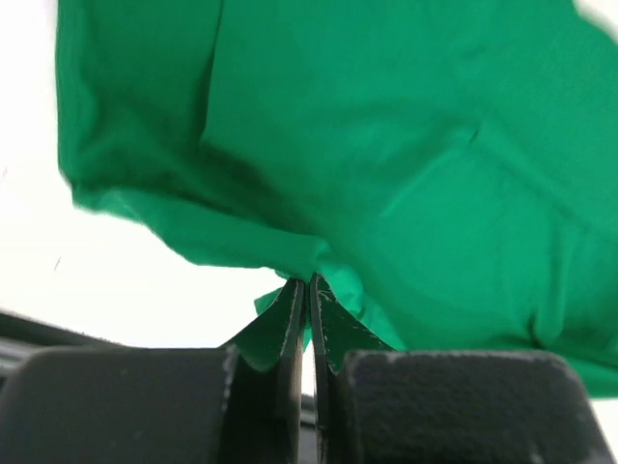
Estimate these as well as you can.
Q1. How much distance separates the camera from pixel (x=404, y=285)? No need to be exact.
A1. 31 centimeters

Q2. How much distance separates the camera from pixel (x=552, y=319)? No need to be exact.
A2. 37 centimeters

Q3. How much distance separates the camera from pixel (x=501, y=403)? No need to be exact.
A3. 3 centimeters

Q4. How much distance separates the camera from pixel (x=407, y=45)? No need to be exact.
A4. 24 centimeters

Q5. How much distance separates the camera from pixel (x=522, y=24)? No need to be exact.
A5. 25 centimeters

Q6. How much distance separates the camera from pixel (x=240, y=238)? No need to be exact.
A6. 23 centimeters

